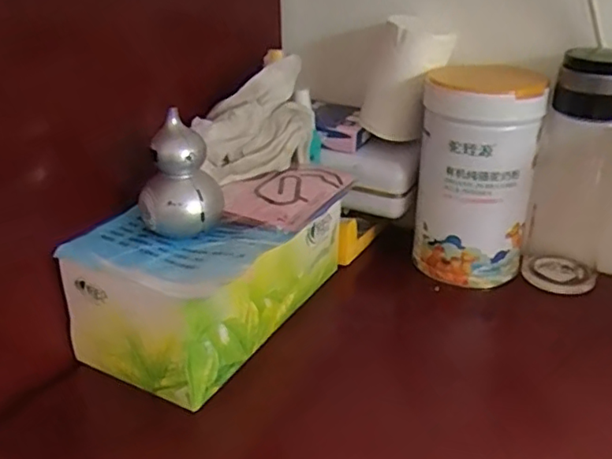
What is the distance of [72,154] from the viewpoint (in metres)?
0.52

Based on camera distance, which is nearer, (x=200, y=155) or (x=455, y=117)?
(x=200, y=155)

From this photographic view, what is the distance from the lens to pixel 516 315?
63.0 cm

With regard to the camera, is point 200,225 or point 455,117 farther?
point 455,117

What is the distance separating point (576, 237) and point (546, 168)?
0.08 m

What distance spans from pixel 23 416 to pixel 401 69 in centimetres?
44.4

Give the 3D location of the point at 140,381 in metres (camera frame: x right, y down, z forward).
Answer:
(-0.123, 0.113, 0.455)

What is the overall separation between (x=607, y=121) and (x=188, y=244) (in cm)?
37.6

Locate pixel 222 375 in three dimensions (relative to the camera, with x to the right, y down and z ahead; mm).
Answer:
(-64, 111, 461)

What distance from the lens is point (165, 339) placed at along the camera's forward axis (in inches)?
16.66

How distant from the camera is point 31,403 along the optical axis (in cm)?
46.3

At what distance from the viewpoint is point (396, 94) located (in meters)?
0.60

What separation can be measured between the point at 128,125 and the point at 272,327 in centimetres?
21.0

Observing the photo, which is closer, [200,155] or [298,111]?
[200,155]

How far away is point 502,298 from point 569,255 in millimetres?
79

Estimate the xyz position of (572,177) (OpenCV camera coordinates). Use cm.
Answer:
(25.0, -4.9, 57.2)

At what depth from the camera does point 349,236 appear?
0.65 metres

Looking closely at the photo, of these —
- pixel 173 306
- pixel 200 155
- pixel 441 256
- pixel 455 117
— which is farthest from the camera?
pixel 441 256

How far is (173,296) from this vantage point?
0.41m

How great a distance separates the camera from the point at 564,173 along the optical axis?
0.57 meters

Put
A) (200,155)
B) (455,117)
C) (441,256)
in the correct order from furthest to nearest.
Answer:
(441,256) > (455,117) > (200,155)

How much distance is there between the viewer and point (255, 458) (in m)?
0.55

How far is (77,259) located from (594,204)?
1.513ft
